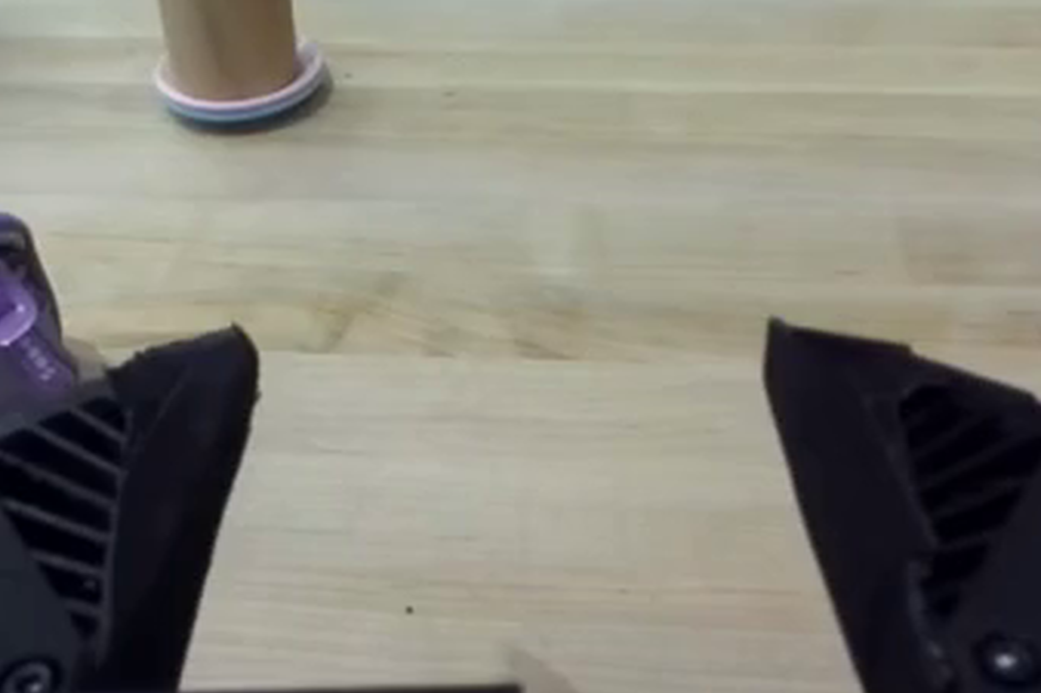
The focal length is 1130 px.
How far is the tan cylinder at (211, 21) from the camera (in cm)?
48.9
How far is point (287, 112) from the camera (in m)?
0.529
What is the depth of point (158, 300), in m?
0.430
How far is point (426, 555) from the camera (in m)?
0.340
